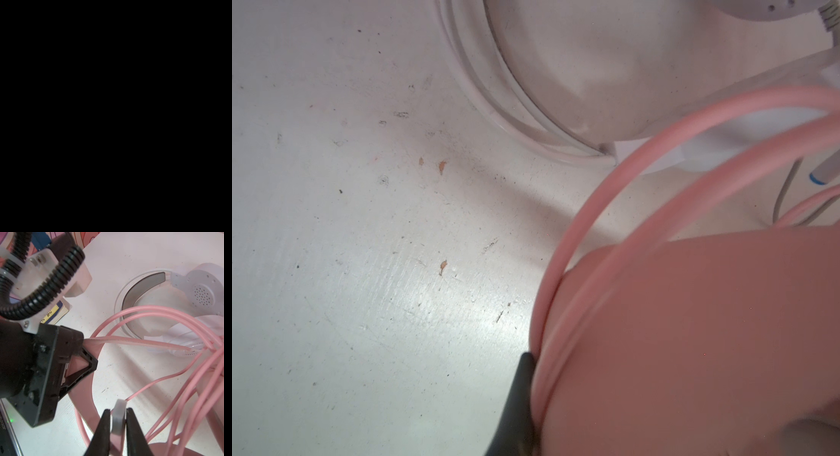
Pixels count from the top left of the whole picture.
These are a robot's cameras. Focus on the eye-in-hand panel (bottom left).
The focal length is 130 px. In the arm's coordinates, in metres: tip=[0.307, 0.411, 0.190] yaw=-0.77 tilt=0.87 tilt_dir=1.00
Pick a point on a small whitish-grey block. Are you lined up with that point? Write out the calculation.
Small whitish-grey block: pixel (118, 416)
Where the gripper would land if it went straight down: (136, 403)
Offset right in the picture ≈ 0.006 m, after correcting for the viewing angle (in raw pixels, the point is left of the landing spot)
Offset up in the picture ≈ 0.001 m
Picture right, in the arm's axes = (cos(yaw), sin(yaw)) = (cos(-0.77), sin(-0.77)) = (0.718, -0.696)
Picture up, in the arm's axes = (-sin(yaw), cos(yaw)) = (0.696, 0.718)
Move = offset right × picture right + offset up × picture up = 0.006 × (0.718, -0.696) + 0.001 × (0.696, 0.718) = (0.005, -0.003) m
New position = tip + move = (0.307, 0.411) + (0.005, -0.003) = (0.312, 0.408) m
Distance to move = √(0.005² + (-0.003)²) = 0.006 m
Lined up (within 0.02 m)? 0.006 < 0.02, so yes
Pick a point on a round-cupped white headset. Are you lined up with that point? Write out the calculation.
Round-cupped white headset: pixel (208, 288)
Where the gripper would land if it went straight down: (136, 403)
Offset right in the picture ≈ 0.140 m
Offset up in the picture ≈ 0.173 m
Picture right, in the arm's axes = (cos(yaw), sin(yaw)) = (cos(-0.77), sin(-0.77)) = (0.718, -0.696)
Picture up, in the arm's axes = (-sin(yaw), cos(yaw)) = (0.696, 0.718)
Move = offset right × picture right + offset up × picture up = 0.140 × (0.718, -0.696) + 0.173 × (0.696, 0.718) = (0.221, 0.027) m
New position = tip + move = (0.307, 0.411) + (0.221, 0.027) = (0.528, 0.438) m
Distance to move = √(0.221² + 0.027²) = 0.223 m
Lined up (within 0.02 m)? 0.223 ≥ 0.02, so no
